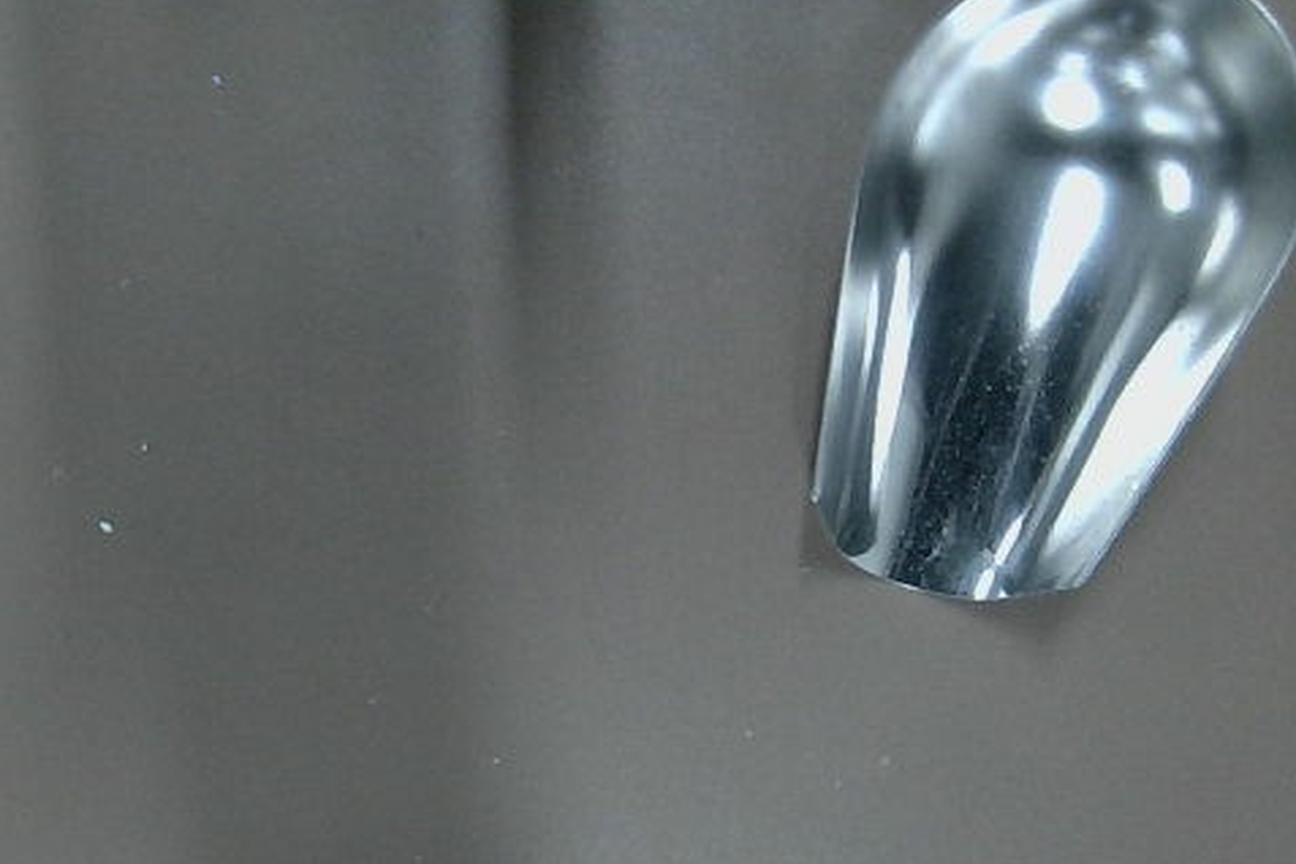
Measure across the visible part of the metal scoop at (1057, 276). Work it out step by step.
Physical size ~ 9.6 cm
Opposite edges: (847, 220), (1249, 327)
Size in pixels = sqrt((1249 - 847)**2 + (327 - 220)**2) = 416 px
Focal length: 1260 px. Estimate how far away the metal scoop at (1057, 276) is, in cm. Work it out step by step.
Distance = focal length * physical size / size in pixels = 1260 * 9.6 / 416 = 29.1 cm
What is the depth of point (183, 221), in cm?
32.2
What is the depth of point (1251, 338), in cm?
31.2
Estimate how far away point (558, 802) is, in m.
0.33
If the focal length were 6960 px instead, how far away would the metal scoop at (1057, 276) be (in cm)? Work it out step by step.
Distance = focal length * physical size / size in pixels = 6960 * 9.6 / 416 = 160.6 cm
